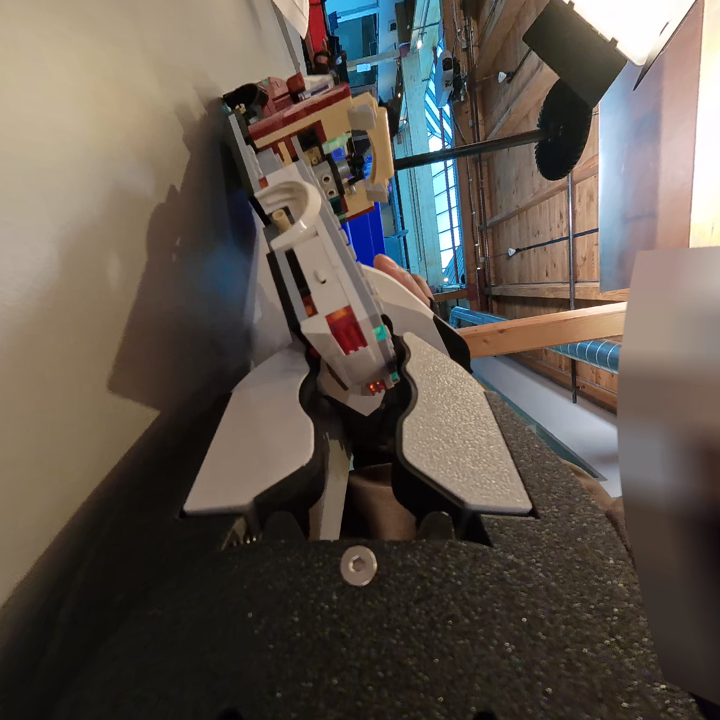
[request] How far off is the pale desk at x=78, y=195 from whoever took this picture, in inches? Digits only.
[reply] 2.9
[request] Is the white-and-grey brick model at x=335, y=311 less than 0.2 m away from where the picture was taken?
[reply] Yep.
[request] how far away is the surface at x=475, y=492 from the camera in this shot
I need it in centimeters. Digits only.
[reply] 6.5
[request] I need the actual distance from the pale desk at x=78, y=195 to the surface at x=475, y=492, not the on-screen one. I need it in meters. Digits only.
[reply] 0.118
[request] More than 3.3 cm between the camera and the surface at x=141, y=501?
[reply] Yep.
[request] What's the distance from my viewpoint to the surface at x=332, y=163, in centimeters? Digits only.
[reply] 14.8
